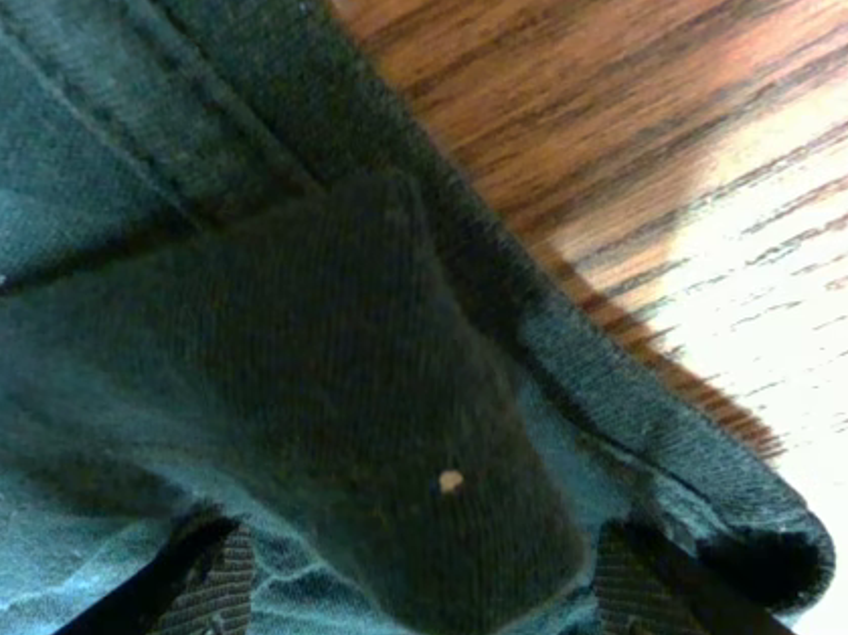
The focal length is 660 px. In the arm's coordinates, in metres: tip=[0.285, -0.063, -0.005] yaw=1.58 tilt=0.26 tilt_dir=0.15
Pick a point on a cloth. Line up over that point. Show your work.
Cloth: at (241, 322)
Going straight down, the gripper lands at: (421, 551)
Gap right in the picture ≈ -0.018 m
Gap up in the picture ≈ 0.044 m
Picture right, in the arm's axes = (cos(yaw), sin(yaw)) = (cos(1.58), sin(1.58)) = (-0.009, 1.000)
Picture up, in the arm's axes = (-sin(yaw), cos(yaw)) = (-1.000, -0.009)
Move = gap right * picture right + gap up * picture up = -0.018 * (-0.009, 1.000) + 0.044 * (-1.000, -0.009) = (-0.044, -0.018) m
Target = tip + move = (0.285, -0.063) + (-0.044, -0.018) = (0.241, -0.081) m
Distance to move = sqrt((-0.044)^2 + (-0.018)^2) = 0.048 m
Lined up before the move (within 0.02 m)? 0.048 >= 0.02, so no
